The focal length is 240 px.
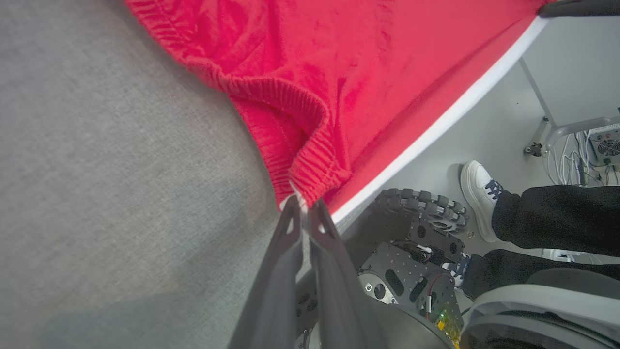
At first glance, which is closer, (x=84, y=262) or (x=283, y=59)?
(x=84, y=262)

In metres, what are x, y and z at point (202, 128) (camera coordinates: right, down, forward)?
(-0.060, -0.032, 0.131)

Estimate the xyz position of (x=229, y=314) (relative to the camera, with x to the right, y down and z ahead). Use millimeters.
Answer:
(-46, 74, 134)

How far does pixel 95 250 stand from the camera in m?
0.103

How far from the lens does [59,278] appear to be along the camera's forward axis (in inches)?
3.74

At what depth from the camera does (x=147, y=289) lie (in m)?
0.114

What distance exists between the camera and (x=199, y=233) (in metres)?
0.128

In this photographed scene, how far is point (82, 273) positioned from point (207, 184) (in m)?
0.067

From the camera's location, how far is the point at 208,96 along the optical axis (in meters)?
0.134

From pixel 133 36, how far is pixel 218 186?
0.087 m

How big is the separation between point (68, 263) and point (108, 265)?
1.5 centimetres

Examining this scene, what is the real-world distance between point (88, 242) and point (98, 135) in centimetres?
4.8

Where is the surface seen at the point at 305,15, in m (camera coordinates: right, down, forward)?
(-0.004, -0.113, 0.155)

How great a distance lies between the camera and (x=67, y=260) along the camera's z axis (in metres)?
0.097

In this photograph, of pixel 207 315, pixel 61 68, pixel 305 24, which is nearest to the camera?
pixel 61 68

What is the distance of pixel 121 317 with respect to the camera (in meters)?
0.107

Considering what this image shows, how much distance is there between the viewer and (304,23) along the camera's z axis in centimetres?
15.6

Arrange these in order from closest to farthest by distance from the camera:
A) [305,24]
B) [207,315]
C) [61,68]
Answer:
[61,68], [207,315], [305,24]

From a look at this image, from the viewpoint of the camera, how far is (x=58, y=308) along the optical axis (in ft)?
0.309

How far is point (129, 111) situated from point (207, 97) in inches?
1.52

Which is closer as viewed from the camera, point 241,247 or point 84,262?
point 84,262

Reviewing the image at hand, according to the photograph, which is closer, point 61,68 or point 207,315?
point 61,68

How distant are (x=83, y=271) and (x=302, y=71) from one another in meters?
0.154
